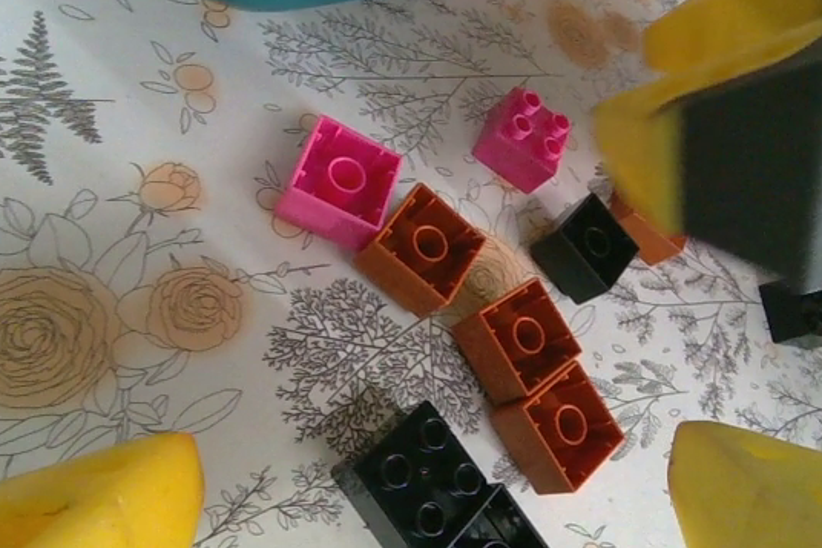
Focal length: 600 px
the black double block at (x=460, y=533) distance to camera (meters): 0.16
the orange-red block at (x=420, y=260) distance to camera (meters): 0.20
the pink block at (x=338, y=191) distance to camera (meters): 0.19
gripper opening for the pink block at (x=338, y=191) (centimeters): 3
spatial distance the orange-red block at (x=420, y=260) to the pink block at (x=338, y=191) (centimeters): 4
